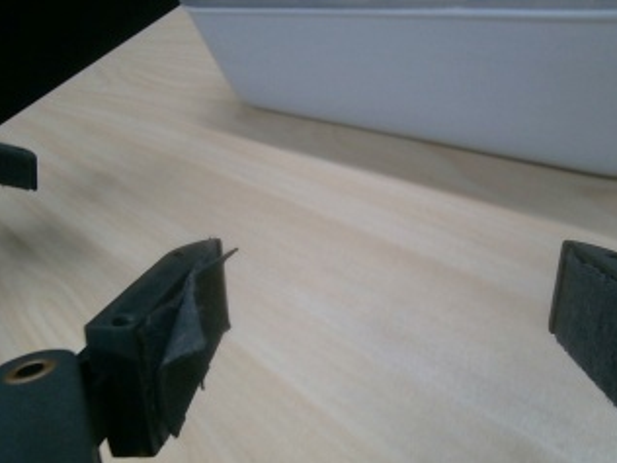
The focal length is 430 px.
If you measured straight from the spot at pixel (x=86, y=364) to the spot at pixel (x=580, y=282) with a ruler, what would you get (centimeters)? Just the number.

9.3

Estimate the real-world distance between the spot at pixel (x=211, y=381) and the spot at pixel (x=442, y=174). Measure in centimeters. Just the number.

15.2

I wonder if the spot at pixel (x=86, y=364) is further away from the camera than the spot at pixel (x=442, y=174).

nope

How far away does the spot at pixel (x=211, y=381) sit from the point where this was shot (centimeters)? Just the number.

18.9

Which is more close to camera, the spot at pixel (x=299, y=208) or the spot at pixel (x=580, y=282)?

spot at pixel (x=580, y=282)

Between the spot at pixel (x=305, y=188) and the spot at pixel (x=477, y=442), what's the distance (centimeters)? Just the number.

15.7

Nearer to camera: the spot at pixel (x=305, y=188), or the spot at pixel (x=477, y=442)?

spot at pixel (x=477, y=442)

